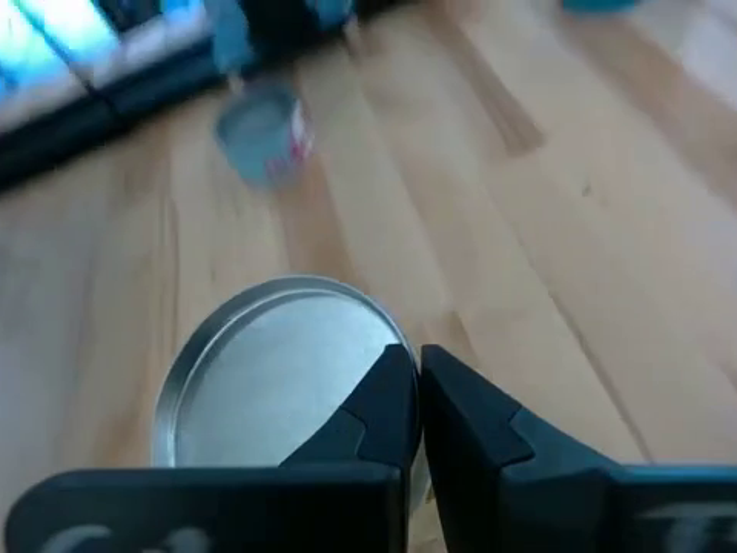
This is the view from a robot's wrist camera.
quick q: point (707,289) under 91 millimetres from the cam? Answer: No.
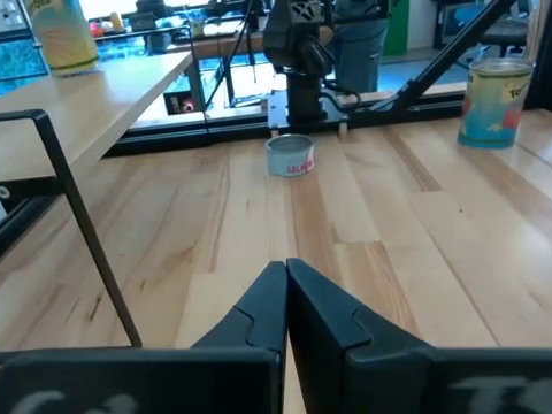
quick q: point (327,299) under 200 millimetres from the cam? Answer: Yes.
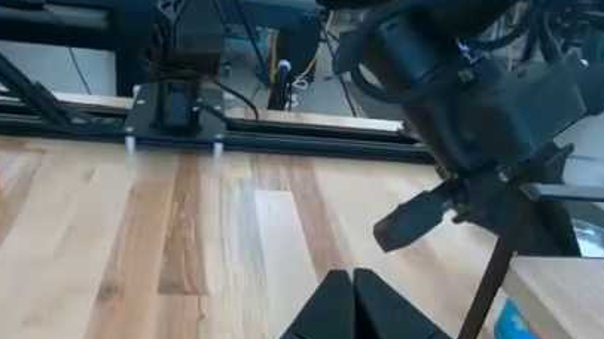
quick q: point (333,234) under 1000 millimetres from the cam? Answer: Yes.
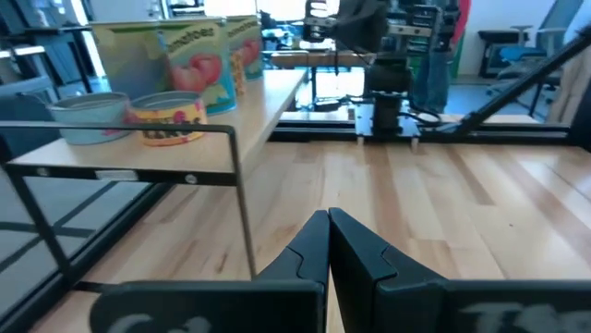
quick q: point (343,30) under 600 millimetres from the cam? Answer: Yes.
